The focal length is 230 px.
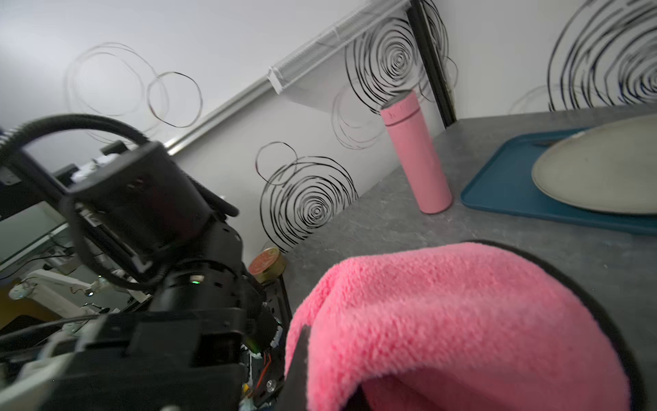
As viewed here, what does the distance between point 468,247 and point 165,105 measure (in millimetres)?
691

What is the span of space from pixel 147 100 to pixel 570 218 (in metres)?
0.823

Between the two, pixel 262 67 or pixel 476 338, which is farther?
pixel 262 67

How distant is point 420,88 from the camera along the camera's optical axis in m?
0.751

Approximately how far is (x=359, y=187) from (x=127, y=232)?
669 mm

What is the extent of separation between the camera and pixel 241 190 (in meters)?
0.661

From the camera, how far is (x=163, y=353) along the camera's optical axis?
0.306ft

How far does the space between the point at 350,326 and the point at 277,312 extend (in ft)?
1.494

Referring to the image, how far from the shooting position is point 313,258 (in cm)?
57.7

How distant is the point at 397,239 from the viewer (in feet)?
1.524

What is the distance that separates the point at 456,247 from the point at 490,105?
785mm

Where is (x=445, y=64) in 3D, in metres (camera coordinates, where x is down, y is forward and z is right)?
(-0.414, 0.726, 0.393)

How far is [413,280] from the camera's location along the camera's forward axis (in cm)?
7.6

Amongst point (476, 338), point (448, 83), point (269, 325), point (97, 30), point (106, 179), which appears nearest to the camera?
point (476, 338)

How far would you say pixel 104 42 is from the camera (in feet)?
1.651

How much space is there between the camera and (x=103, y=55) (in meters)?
0.507

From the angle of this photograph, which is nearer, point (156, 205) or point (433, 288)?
point (433, 288)

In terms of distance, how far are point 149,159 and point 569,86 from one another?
76.7cm

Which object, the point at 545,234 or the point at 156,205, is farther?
the point at 545,234

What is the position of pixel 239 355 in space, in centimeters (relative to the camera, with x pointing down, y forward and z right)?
(7.7, 12.5, -4.5)

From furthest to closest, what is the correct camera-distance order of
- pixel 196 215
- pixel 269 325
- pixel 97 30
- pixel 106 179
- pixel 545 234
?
pixel 97 30
pixel 269 325
pixel 545 234
pixel 196 215
pixel 106 179

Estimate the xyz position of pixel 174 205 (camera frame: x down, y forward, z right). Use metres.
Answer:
(0.000, 0.163, -0.105)

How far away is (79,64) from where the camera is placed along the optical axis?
0.499 m
